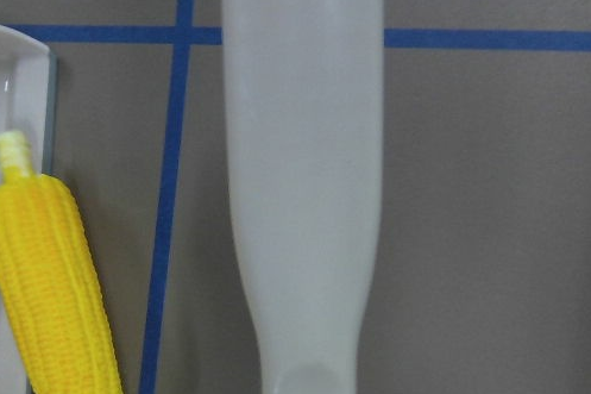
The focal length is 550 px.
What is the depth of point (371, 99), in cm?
11.5
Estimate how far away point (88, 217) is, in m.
0.328
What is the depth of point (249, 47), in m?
0.114
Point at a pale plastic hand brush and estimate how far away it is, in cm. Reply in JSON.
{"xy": [303, 47], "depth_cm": 11.1}
